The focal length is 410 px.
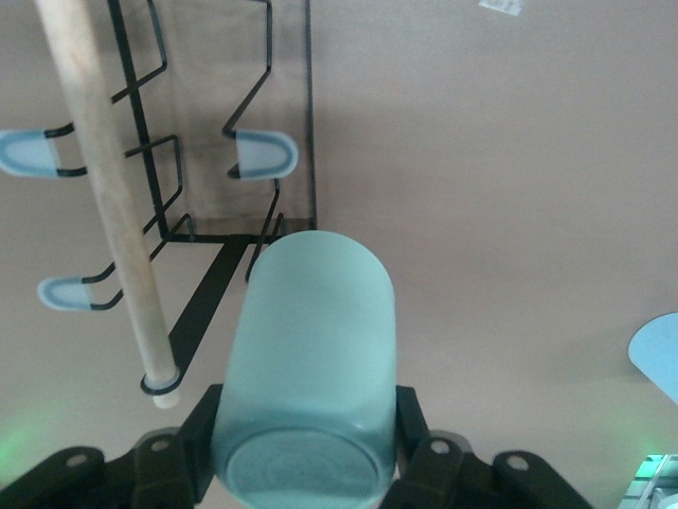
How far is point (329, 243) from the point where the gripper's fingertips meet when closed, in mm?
68

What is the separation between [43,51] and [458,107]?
29.9 centimetres

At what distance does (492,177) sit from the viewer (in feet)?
1.072

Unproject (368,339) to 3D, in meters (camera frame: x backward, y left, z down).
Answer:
(-0.147, -0.009, 0.030)

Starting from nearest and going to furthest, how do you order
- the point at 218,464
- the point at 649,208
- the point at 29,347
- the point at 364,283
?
the point at 218,464
the point at 364,283
the point at 649,208
the point at 29,347

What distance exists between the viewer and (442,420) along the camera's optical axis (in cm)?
46.1

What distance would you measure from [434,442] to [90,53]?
0.149 m

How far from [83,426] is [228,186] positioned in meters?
0.366

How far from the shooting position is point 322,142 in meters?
0.315

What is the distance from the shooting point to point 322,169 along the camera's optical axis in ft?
1.068

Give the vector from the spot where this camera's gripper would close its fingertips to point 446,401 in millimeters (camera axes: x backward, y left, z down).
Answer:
(-282, -125, 99)

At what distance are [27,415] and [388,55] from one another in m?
0.545

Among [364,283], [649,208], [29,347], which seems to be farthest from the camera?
[29,347]

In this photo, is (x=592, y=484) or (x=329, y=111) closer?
(x=329, y=111)

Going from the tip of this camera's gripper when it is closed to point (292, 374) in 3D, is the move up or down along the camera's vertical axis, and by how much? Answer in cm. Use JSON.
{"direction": "up", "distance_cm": 2.3}

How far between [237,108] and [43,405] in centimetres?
42.0

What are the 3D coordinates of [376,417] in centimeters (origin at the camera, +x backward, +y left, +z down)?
(-12.6, -1.1, 5.0)

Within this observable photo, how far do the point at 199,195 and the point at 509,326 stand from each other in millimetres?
309

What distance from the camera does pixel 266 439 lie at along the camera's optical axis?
4.71 inches

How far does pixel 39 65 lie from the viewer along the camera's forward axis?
29.1cm

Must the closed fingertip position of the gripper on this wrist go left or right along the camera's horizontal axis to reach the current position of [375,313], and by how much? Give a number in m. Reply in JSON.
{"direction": "right", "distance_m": 0.024}

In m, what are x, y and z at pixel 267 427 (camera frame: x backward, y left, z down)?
(-0.119, 0.022, 0.050)

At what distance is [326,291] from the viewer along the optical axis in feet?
0.516

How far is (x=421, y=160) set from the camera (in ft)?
1.054

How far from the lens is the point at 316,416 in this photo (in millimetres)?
120

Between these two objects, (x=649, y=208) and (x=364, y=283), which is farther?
(x=649, y=208)
